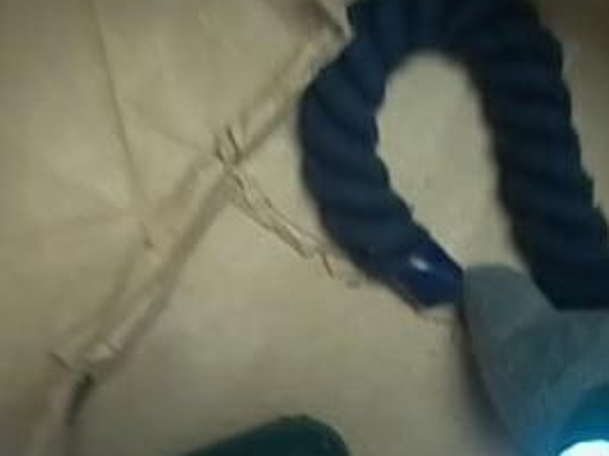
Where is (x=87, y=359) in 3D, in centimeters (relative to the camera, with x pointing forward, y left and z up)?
(15.8, 4.6, -2.8)

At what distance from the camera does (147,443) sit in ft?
0.531

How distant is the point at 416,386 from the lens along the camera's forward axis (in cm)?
17.4

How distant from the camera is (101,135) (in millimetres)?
162

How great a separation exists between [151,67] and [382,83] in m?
0.051

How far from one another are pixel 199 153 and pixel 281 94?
22mm

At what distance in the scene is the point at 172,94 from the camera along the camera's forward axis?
164mm

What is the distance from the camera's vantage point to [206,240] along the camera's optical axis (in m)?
0.167

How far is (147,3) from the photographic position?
164 millimetres

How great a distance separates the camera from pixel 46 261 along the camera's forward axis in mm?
159

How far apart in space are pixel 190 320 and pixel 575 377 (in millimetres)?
78

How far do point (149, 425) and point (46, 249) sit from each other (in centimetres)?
4.4

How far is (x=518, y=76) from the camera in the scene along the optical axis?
0.166 metres

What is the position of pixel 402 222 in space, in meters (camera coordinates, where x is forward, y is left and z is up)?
(0.163, -0.021, 0.001)

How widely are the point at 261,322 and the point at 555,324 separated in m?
0.061

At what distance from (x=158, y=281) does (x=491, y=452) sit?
0.275 ft

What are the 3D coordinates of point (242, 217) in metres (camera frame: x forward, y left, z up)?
(0.168, 0.013, 0.002)

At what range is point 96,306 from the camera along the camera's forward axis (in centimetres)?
15.9
